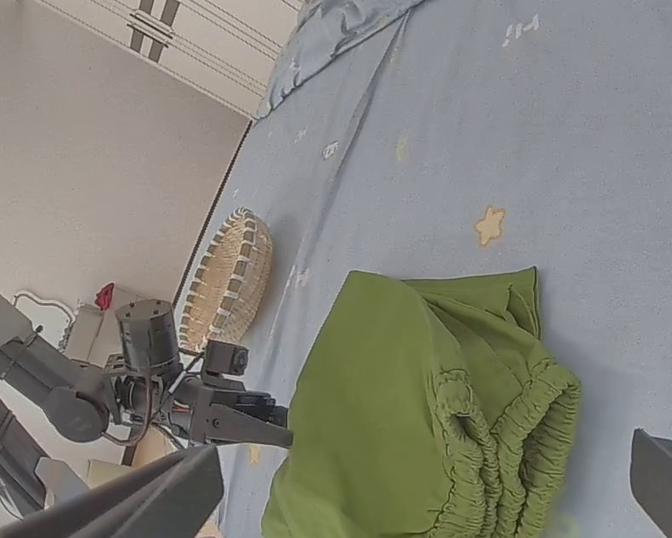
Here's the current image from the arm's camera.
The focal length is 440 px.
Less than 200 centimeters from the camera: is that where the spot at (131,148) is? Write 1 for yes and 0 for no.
0
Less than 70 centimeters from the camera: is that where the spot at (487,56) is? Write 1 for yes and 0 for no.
1
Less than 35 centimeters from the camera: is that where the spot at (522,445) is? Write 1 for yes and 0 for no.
1
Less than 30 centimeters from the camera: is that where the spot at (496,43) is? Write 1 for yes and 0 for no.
0
